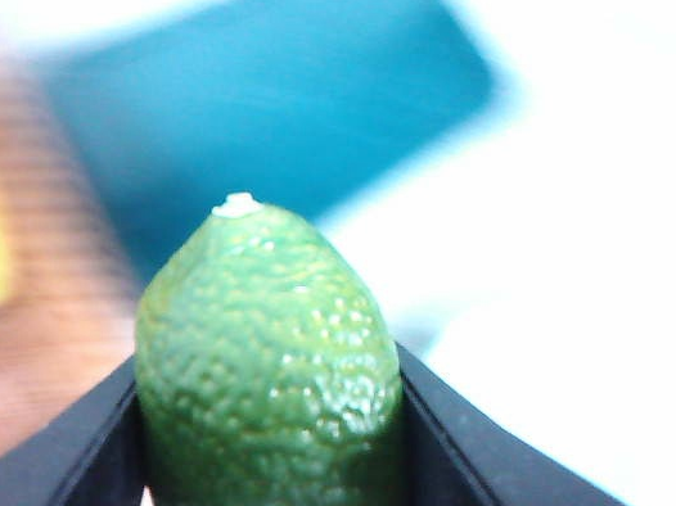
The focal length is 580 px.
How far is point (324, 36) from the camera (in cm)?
35.9
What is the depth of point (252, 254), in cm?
9.5
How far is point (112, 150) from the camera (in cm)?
30.9
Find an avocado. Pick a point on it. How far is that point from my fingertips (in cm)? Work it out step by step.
Where the fingertips would meet: pixel (279, 359), depth ≈ 12.3 cm
Avocado: pixel (267, 360), depth ≈ 8.4 cm
Ahead = object depth - fingertip depth = 8.4 - 12.3 = -3.9 cm
Right of the fingertips ≈ -0.2 cm
Down from the fingertips ≈ -0.9 cm
Distance = sqrt(ahead^2 + right^2 + down^2) = sqrt((-3.9)^2 + (-0.2)^2 + (-0.9)^2) = 4.0 cm
